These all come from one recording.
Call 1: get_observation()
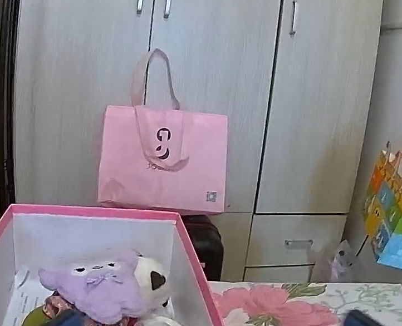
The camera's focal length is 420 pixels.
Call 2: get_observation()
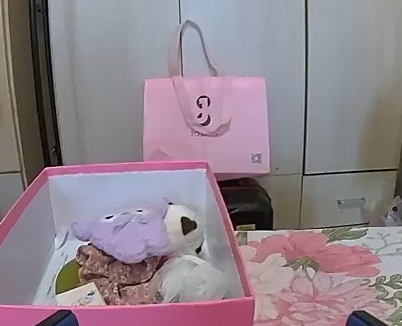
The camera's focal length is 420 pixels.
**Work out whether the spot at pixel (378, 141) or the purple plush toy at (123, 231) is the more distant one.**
the spot at pixel (378, 141)

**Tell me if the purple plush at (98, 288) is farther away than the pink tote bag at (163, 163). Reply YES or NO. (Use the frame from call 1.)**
NO

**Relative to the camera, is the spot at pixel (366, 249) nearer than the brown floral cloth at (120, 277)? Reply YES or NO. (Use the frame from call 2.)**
NO

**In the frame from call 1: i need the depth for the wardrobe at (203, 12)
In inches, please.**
41.6 inches

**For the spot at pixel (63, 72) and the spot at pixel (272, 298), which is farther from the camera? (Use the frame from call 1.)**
the spot at pixel (63, 72)

